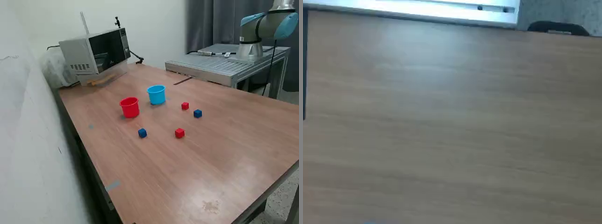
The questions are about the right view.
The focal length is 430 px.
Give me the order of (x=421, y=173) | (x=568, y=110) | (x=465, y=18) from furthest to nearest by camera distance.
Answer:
(x=421, y=173)
(x=568, y=110)
(x=465, y=18)

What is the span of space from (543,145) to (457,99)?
0.13 metres

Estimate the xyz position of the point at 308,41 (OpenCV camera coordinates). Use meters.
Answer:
(-0.196, -0.096, 0.593)

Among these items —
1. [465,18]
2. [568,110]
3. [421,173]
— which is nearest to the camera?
[465,18]

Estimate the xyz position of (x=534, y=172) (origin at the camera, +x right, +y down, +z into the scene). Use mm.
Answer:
(110, 82, 577)

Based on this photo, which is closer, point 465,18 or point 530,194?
point 465,18

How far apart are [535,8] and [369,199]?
795 millimetres

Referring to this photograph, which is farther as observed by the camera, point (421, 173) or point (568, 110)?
point (421, 173)

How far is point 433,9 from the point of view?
0.52 m

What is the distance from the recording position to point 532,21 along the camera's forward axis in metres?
1.21

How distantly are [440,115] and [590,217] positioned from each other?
0.800ft

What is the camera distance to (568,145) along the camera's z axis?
56.7 centimetres

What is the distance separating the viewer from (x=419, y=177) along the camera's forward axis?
23.54 inches

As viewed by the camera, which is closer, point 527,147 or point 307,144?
point 527,147

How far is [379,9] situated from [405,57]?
77 mm

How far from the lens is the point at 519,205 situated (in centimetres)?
58.5

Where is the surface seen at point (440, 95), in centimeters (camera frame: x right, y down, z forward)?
(-1.6, -2.3, 57.9)

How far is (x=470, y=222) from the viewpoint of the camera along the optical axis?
597 millimetres

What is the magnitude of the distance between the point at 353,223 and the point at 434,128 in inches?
7.34

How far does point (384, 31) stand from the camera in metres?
0.58

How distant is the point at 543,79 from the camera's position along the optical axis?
22.05 inches

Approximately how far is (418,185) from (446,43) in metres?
0.20

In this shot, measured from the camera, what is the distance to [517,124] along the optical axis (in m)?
0.57
